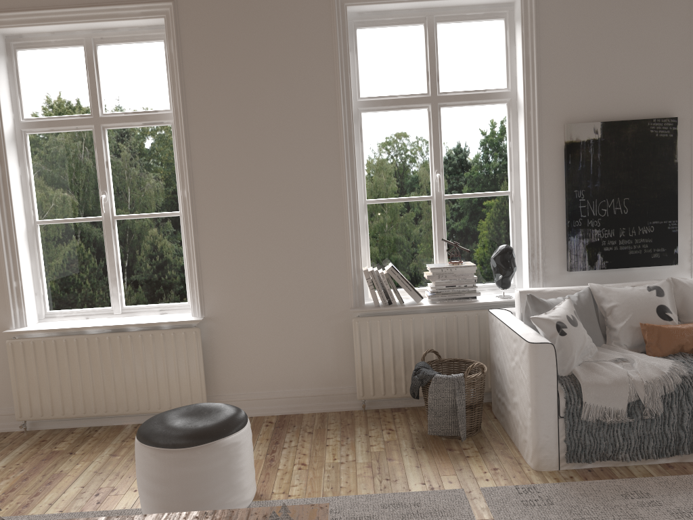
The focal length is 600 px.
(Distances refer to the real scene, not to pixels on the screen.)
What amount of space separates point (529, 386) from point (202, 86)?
255 centimetres

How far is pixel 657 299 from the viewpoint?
130 inches

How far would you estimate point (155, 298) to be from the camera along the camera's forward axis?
4014 millimetres

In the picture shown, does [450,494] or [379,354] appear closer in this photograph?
[450,494]

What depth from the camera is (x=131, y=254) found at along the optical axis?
3979 mm

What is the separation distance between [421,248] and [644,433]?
1712 millimetres

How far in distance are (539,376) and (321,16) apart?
241 centimetres

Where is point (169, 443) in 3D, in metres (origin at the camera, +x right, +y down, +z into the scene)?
(-0.74, 0.76, 2.50)

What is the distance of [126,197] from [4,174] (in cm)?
73

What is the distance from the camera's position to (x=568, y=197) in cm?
370

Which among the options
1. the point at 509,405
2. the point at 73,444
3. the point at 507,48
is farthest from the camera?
the point at 507,48

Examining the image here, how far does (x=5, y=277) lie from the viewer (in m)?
3.78

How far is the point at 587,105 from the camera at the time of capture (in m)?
3.68

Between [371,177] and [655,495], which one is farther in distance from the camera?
[371,177]

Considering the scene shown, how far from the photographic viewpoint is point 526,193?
3.77m

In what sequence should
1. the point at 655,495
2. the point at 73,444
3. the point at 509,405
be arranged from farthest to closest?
1. the point at 73,444
2. the point at 509,405
3. the point at 655,495

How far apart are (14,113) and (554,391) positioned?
3.62 metres

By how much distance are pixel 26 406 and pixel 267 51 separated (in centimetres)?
269

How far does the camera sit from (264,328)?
3.83 meters

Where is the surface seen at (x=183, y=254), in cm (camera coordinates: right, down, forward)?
(-107, -3, 396)

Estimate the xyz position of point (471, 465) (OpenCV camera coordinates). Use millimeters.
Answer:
(625, 1027, 3002)

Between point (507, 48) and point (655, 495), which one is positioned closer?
point (655, 495)

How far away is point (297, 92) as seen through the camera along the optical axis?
3666 millimetres
